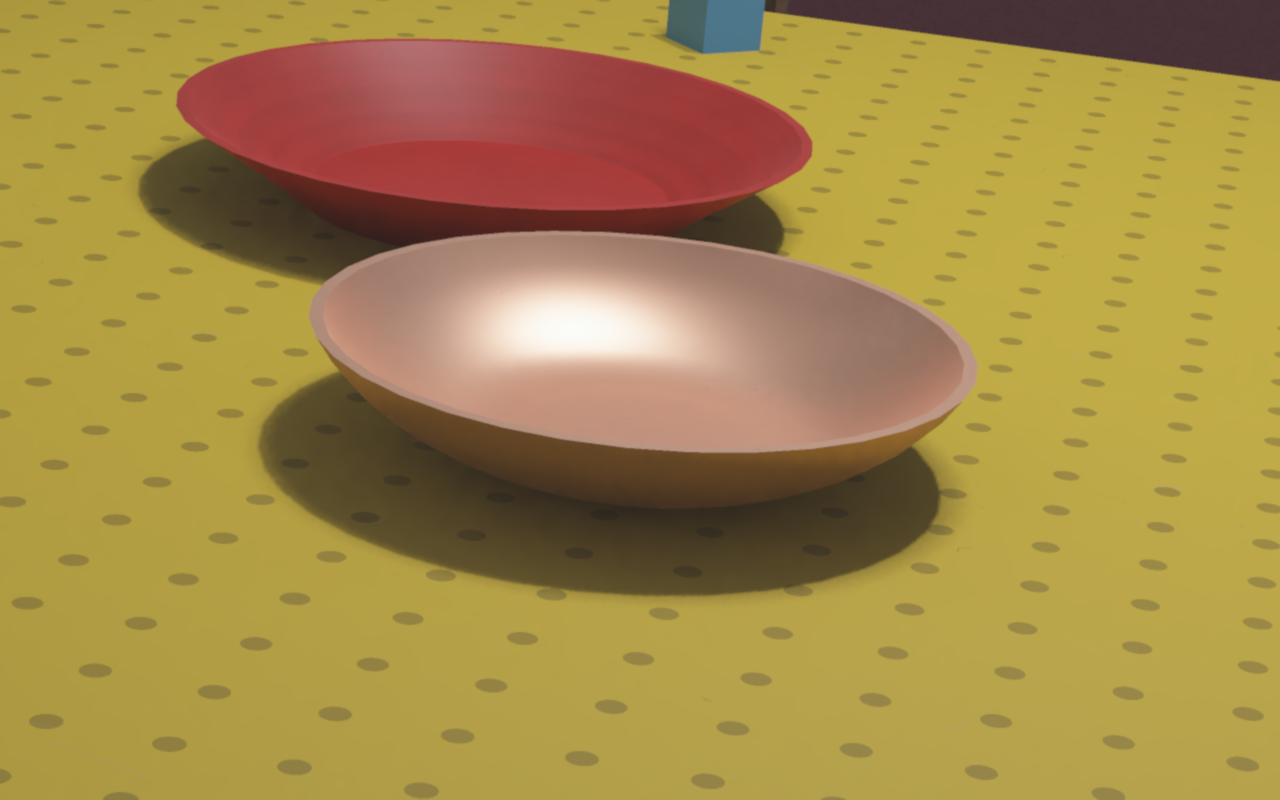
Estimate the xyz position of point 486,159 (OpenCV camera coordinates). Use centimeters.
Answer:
(-4.4, -6.9, 90.9)

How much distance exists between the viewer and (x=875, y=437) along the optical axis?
2.132 feet

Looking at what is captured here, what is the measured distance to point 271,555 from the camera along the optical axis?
63.6 cm

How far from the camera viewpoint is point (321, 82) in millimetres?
922

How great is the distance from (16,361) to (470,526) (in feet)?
0.435

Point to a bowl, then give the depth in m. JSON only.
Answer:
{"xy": [641, 364], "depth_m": 0.749}

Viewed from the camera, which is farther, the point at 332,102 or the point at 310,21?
the point at 310,21

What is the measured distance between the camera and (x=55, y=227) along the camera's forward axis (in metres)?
0.826

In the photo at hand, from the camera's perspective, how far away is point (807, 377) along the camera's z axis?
0.739m

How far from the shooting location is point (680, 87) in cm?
93.4

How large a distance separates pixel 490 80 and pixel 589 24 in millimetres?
159

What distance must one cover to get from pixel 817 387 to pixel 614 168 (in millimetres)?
194

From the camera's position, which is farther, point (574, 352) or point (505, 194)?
point (505, 194)

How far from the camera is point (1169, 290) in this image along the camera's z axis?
2.825 ft

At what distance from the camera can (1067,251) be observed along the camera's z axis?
0.888 metres

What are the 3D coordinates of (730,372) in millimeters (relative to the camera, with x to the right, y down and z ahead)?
(21, -6, 746)

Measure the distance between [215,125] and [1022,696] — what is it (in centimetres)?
34.2

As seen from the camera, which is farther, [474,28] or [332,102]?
[474,28]
